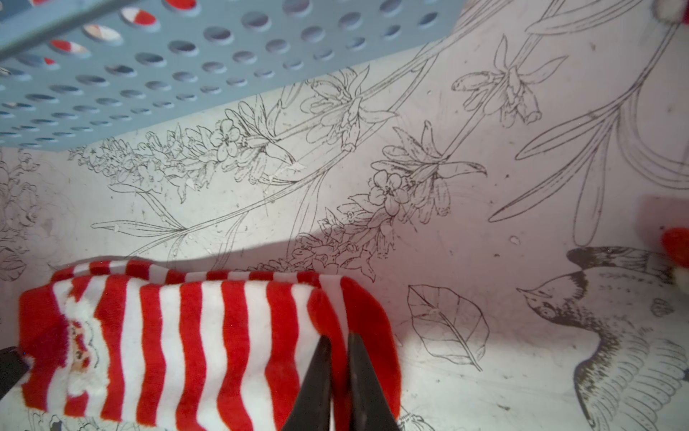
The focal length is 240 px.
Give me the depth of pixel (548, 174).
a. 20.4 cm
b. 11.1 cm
b.
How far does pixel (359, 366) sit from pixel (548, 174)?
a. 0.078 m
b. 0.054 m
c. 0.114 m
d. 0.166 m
c.
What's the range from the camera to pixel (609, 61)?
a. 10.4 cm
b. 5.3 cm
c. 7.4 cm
a.
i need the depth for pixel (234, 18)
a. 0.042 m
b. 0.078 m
b.
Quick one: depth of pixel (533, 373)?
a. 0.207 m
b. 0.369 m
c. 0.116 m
c.
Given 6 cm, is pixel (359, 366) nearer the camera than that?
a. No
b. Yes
a.
